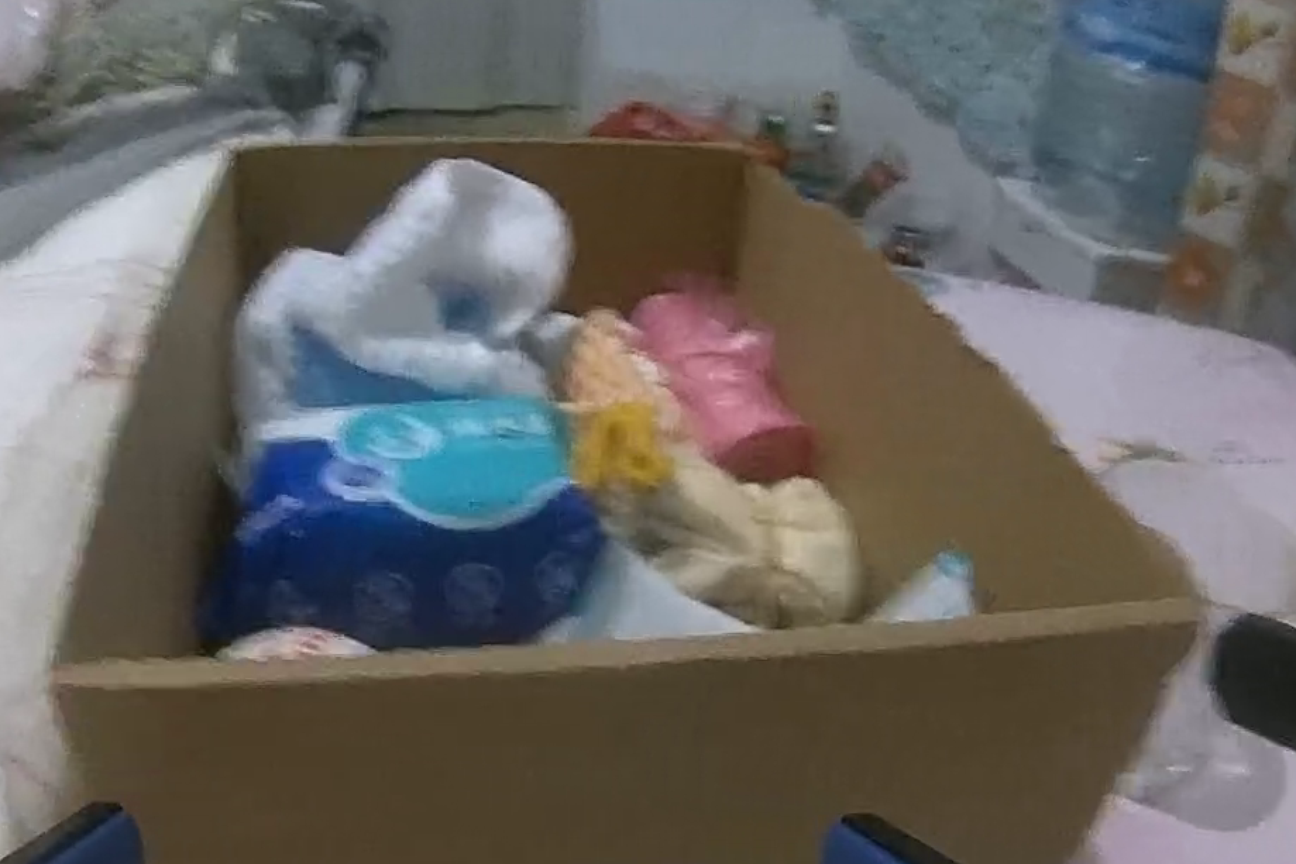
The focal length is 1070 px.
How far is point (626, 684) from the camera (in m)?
0.160
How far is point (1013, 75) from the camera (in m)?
1.521
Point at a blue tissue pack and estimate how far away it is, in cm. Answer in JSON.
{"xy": [428, 523], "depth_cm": 28.6}
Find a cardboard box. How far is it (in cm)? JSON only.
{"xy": [506, 828], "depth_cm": 17.8}
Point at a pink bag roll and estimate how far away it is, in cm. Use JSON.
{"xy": [718, 357], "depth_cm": 39.5}
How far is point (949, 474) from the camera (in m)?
0.271
